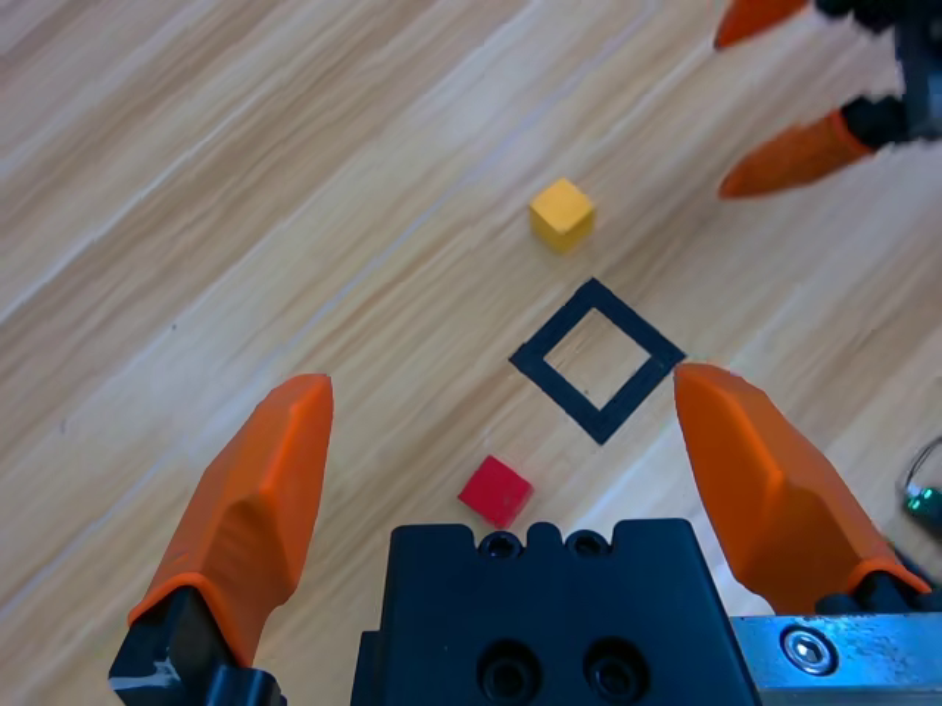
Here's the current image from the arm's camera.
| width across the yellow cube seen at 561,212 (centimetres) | 5.3 |
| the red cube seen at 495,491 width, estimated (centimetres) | 4.2 |
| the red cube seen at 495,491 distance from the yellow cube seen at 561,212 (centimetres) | 23.0 |
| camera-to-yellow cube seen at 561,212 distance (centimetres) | 47.4 |
